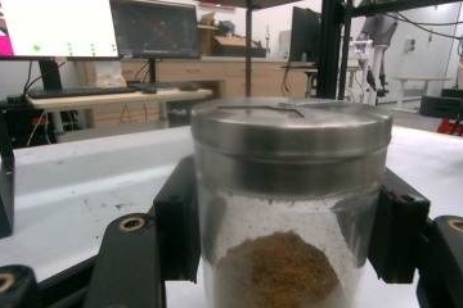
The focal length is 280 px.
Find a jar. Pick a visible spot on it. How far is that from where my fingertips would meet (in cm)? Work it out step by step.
Where the fingertips would meet: at (272, 173), depth ≈ 11.4 cm
Jar: at (291, 193), depth ≈ 6.1 cm
Ahead = object depth - fingertip depth = 6.1 - 11.4 = -5.3 cm
Right of the fingertips ≈ 0.0 cm
Down from the fingertips ≈ 0.1 cm
Total distance = √(ahead² + right² + down²) = √((-5.3)² + 0.0² + 0.1²) = 5.3 cm
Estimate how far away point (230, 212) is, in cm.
6.7
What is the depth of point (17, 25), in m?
1.19
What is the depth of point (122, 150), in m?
0.38
